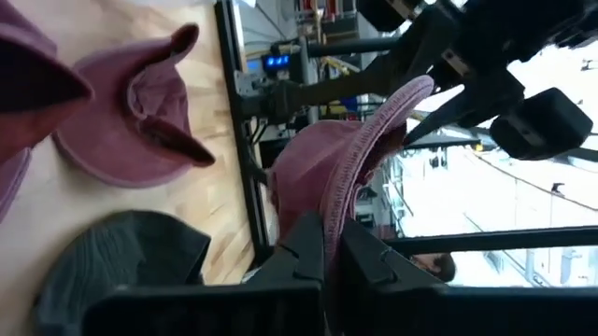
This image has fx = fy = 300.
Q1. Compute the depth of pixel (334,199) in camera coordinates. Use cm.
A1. 9.0 cm

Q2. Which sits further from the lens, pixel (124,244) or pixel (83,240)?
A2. Pixel (124,244)

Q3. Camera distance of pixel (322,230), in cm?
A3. 8.8 cm

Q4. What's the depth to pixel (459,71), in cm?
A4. 23.2 cm

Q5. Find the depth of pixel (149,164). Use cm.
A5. 36.0 cm

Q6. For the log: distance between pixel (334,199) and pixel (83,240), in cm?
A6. 29.7 cm

